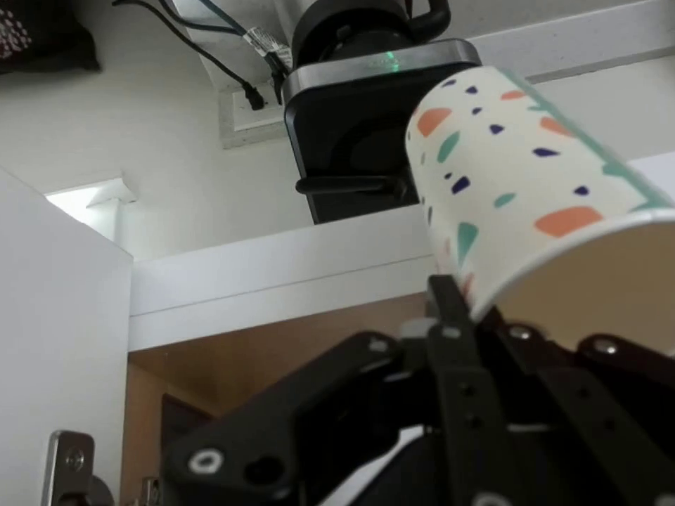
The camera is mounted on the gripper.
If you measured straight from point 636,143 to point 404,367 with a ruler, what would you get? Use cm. 68.9 cm
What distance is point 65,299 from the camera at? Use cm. 21.5 cm
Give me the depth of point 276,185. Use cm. 73.4 cm
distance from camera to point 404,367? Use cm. 12.0 cm
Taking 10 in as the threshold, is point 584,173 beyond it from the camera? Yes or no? no
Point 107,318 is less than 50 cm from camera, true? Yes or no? yes
